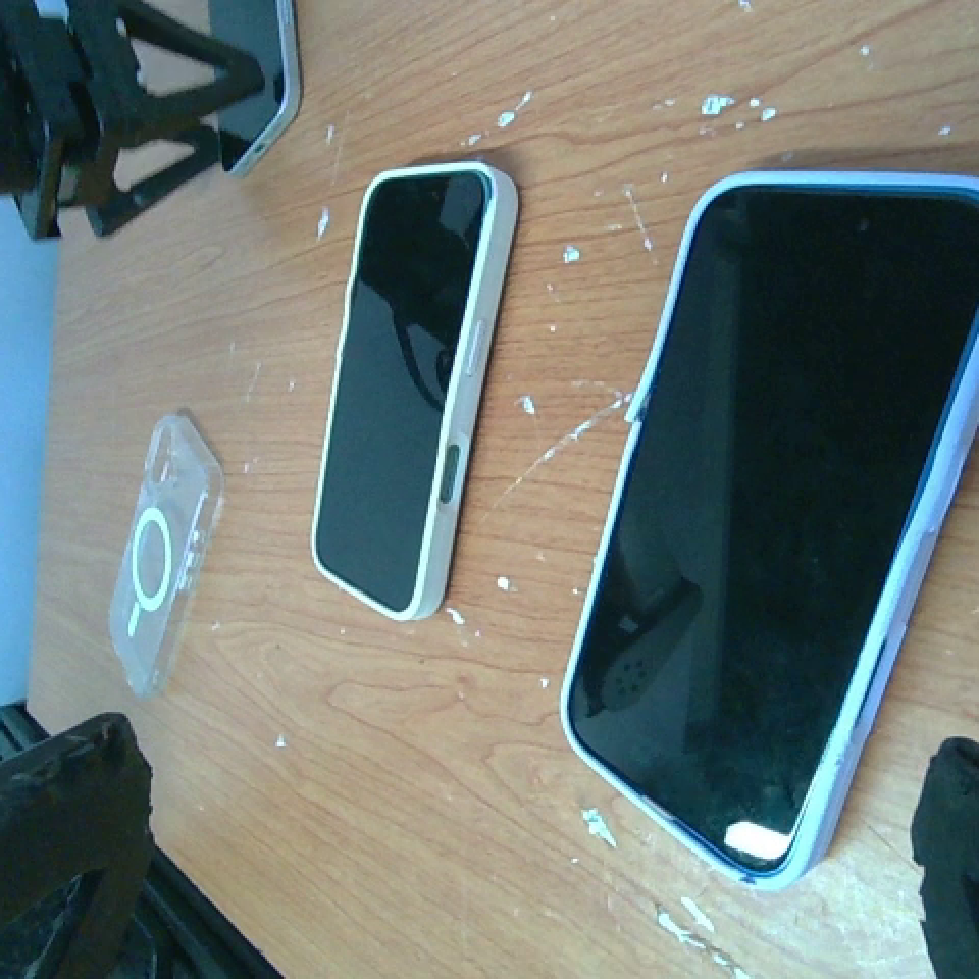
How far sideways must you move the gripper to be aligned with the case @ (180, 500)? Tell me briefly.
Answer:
From here, 184 mm left.
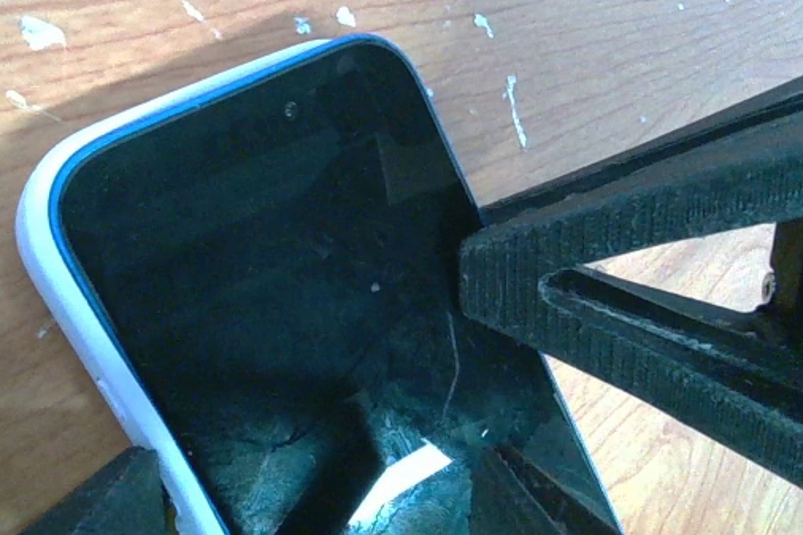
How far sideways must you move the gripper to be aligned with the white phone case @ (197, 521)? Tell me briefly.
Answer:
From here, 18 mm left.
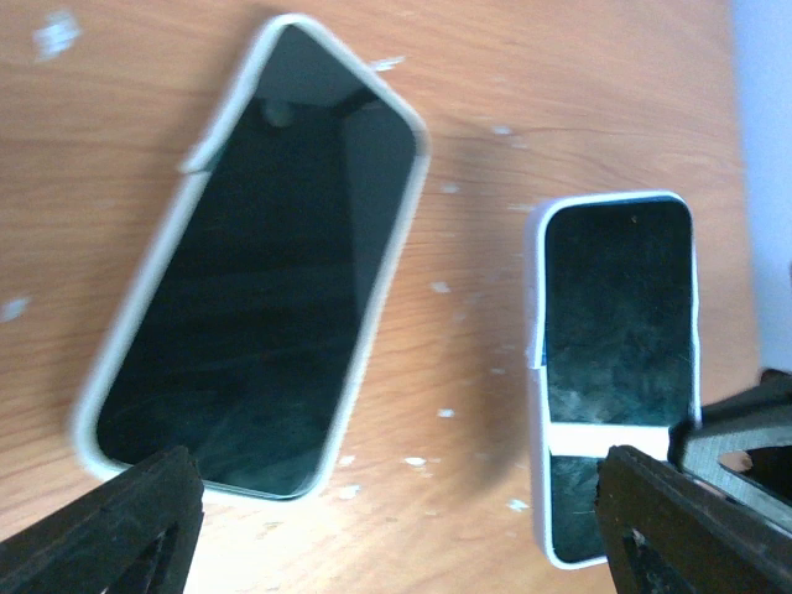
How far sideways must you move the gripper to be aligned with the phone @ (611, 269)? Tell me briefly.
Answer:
From here, 84 mm right.
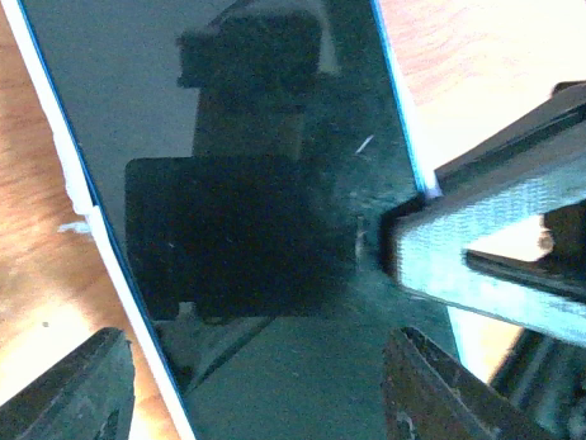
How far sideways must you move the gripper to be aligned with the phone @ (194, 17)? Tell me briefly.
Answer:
From here, 13 mm left.
